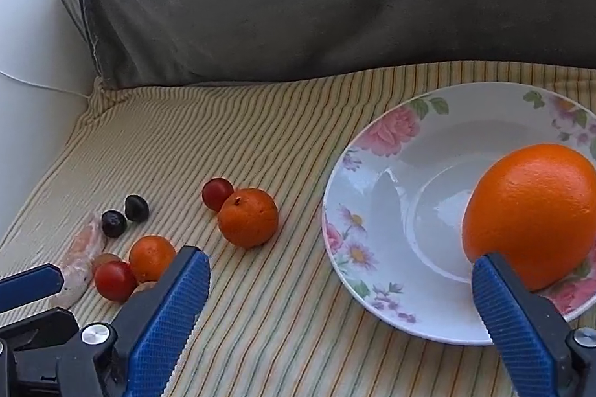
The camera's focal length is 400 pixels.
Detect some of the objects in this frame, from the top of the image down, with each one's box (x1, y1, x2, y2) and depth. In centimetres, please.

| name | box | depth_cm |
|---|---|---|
| red cherry tomato | [201, 177, 234, 212] | 28.7 |
| large orange fruit | [217, 188, 279, 249] | 24.4 |
| large orange fruit | [128, 235, 176, 283] | 24.1 |
| red cherry tomato | [94, 260, 137, 303] | 24.1 |

